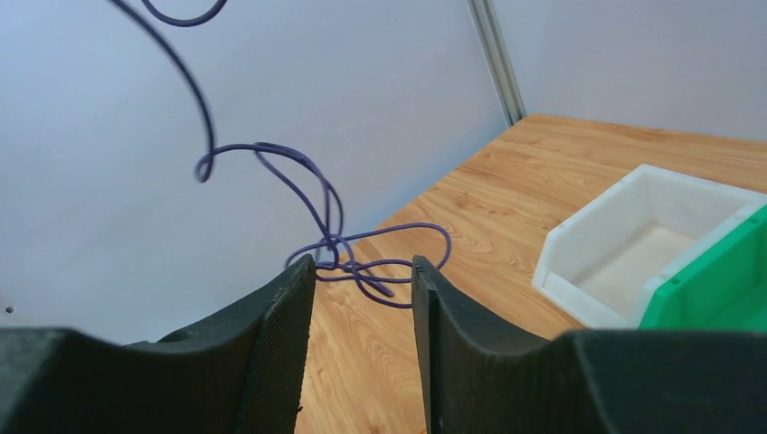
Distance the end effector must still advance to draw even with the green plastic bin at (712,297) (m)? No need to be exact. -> around 0.08 m
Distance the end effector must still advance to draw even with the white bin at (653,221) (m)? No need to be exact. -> around 0.21 m
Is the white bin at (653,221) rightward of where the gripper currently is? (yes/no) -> yes
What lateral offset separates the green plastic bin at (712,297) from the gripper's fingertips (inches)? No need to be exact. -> right: 12 in
